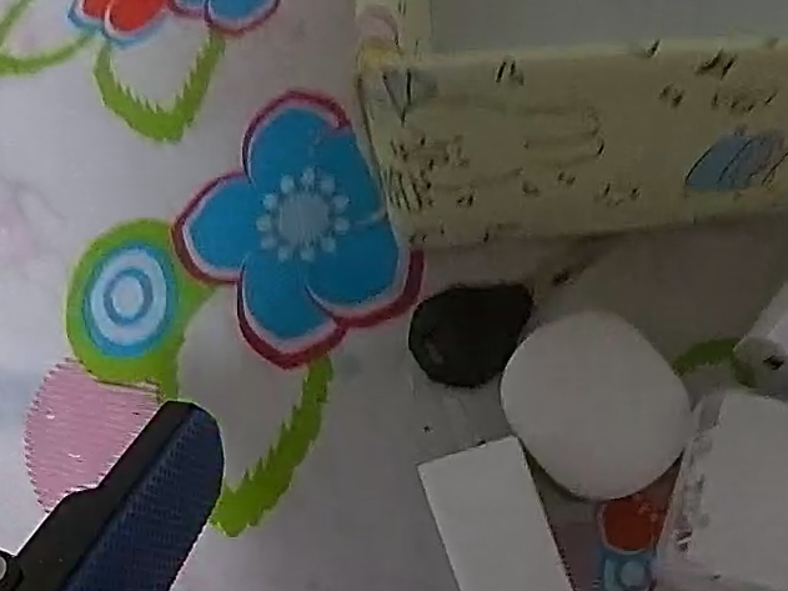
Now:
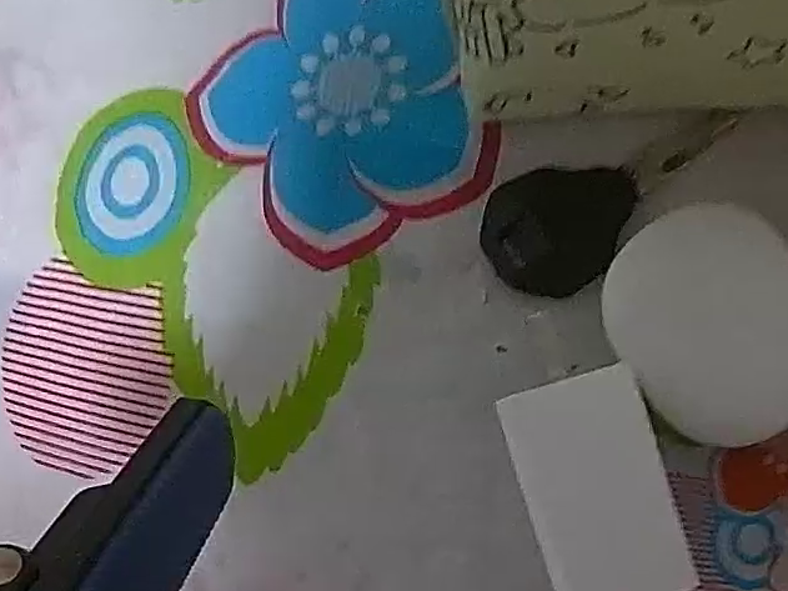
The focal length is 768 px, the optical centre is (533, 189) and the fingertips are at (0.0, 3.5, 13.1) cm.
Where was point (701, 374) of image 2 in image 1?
[580, 443]
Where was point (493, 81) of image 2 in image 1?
[413, 223]
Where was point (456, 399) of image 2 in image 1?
[392, 467]
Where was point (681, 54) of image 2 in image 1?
[555, 200]
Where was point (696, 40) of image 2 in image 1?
[565, 190]
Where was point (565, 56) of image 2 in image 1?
[465, 206]
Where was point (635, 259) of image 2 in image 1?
[526, 357]
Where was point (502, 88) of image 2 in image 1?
[421, 227]
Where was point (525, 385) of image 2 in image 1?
[440, 454]
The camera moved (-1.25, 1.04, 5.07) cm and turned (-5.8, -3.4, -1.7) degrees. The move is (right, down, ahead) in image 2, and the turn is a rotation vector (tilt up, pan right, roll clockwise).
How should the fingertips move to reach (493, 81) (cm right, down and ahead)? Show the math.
Same point in image 1: (413, 223)
Lens distortion: small
With the camera's turn undone = (413, 223) rotated by (5.8, 3.4, 1.7) degrees = (459, 142)
Disparity in y = 142 - 81 = 61 px
Pixels from centre = 142 - 189 = -47 px
Depth = (focal length * move down - pixels from centre * move ahead) / disparity = (768 * 1.04 - (-47) * 5.07) / 61 = (798.72 - (-238.29)) / 61 = 1037.01 / 61 = 17.0 cm
Right of the camera = (x - centre x) * depth / focal length = (493 - 533) * 17.0 / 768 = -0.9 cm
Down from the camera = (y - centre y) * depth / focal length = (81 - 189) * 17.0 / 768 = -2.4 cm
From the fingertips = (right, down, depth) - fingertips = (-0.9, -2.4, 17.0) - (0.0, 3.5, 13.1) = (-0.9, -5.9, 3.9) cm
If I closed now, would that point be between the fingertips? no
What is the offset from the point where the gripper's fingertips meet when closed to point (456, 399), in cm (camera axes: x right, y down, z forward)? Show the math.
Same point in image 1: (392, 467)
Lens distortion: too large to triangulate
Depth by eye ~ 17.0 cm
Right of the camera ~ -1.8 cm
Down from the camera ~ 4.8 cm
From the fingertips = (right, down, depth) - fingertips = (-1.8, 4.8, 17.0) - (0.0, 3.5, 13.1) = (-1.8, 1.3, 3.9) cm
If I closed now, would that point be between the fingertips? no
